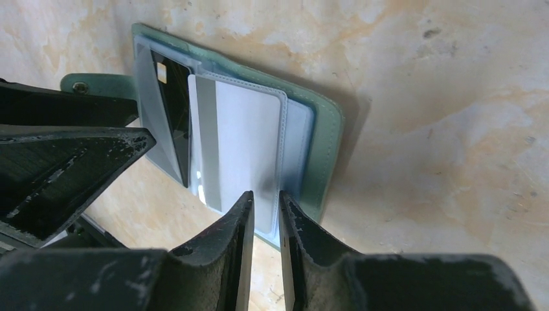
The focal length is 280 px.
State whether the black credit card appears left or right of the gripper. Left
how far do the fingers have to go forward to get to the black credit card 63 mm
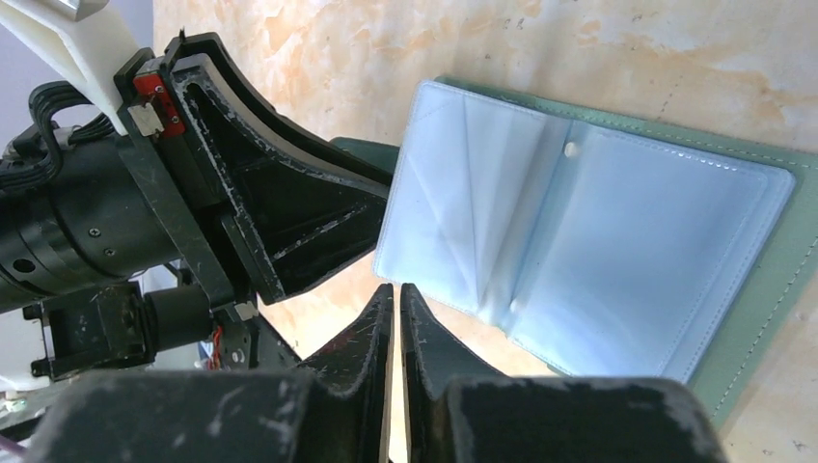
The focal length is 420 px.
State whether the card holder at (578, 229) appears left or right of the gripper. Right
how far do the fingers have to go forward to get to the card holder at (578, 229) 29 mm
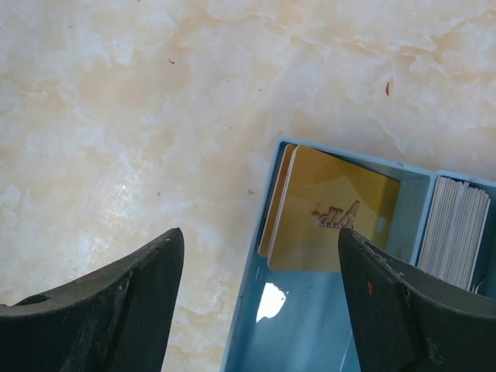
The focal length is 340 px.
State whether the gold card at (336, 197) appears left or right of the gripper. Right
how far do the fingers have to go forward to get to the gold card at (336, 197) 18 mm
